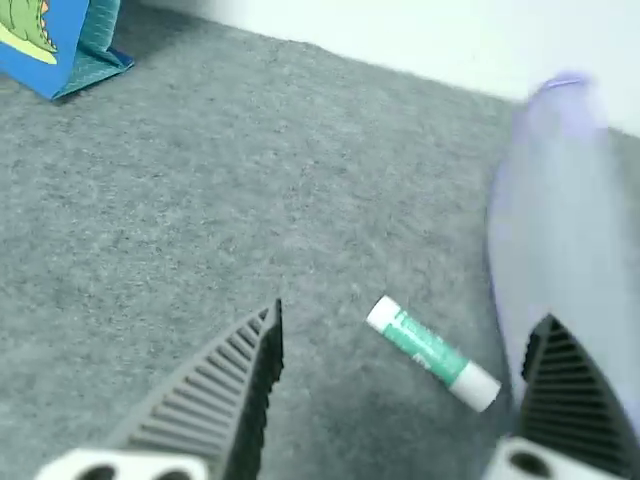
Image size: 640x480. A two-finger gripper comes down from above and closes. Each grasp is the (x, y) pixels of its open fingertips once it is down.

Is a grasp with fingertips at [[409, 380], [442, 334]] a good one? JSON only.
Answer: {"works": true}

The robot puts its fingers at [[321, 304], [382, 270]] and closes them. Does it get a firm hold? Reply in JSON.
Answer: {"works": false, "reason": "misses"}

